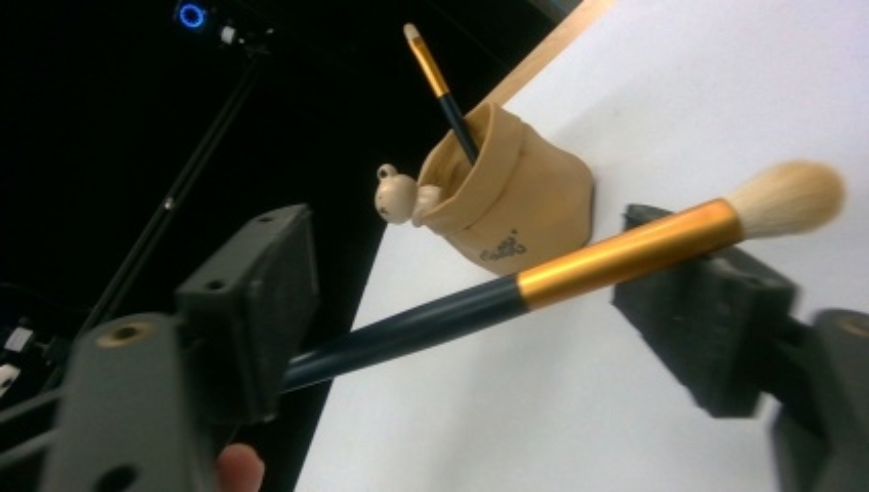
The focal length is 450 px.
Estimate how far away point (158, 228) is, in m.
1.047
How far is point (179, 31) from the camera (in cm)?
117.6
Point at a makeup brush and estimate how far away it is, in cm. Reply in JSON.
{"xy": [615, 255], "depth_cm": 7.1}
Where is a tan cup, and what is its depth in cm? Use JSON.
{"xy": [513, 206], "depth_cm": 22.0}
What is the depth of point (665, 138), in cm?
22.0
